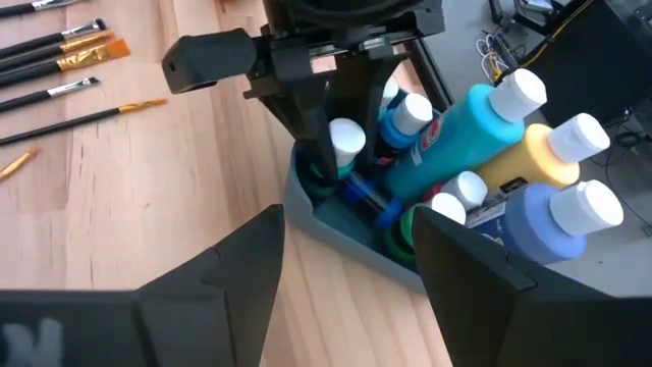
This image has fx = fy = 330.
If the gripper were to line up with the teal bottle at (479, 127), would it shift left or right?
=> right
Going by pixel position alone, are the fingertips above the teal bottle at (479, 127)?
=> No
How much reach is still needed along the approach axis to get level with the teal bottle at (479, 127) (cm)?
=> 12.2
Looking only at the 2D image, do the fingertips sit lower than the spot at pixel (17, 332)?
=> No
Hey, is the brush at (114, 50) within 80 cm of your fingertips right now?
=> Yes
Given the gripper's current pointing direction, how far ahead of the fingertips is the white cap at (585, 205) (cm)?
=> 6.6
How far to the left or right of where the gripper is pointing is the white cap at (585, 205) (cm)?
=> right: 13.1
